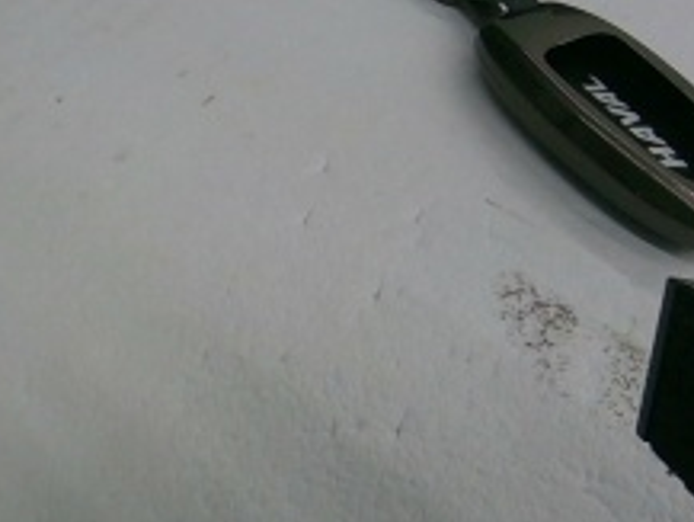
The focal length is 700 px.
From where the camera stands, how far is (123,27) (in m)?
0.217

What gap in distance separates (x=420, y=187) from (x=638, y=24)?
0.106 m

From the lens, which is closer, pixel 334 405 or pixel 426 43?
pixel 334 405

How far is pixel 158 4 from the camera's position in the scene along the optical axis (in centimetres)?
22.6

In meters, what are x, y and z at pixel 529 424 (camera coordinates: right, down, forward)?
(0.037, 0.034, 0.152)

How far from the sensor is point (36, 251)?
0.535 ft

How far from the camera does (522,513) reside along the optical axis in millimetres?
140

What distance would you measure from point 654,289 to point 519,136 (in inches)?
2.18

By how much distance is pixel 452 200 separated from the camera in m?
0.186

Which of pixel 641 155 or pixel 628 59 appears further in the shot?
pixel 628 59

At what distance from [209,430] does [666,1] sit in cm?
20.9

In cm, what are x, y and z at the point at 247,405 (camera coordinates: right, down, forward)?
(-2.1, 3.1, 14.6)

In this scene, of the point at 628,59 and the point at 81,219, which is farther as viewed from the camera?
the point at 628,59

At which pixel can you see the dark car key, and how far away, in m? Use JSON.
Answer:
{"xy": [622, 100], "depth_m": 0.194}

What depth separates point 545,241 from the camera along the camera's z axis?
0.595 feet

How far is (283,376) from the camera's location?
0.497 feet

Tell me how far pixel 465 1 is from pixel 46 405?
0.579ft

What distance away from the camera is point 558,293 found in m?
0.172
